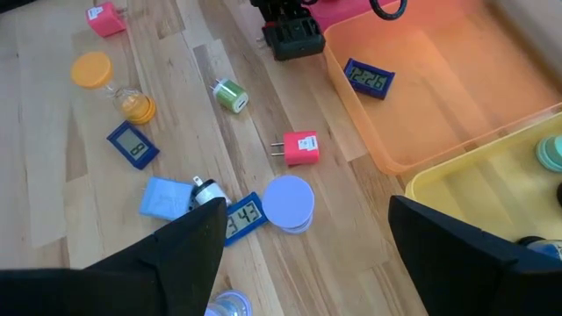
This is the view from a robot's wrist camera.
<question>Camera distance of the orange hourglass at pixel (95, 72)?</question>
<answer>~300mm.</answer>
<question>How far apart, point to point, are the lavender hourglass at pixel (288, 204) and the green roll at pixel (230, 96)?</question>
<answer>~180mm.</answer>
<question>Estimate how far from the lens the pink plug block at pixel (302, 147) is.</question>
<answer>~320mm.</answer>
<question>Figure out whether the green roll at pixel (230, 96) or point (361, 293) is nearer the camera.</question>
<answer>Point (361, 293).</answer>
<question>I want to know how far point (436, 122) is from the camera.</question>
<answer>~349mm.</answer>
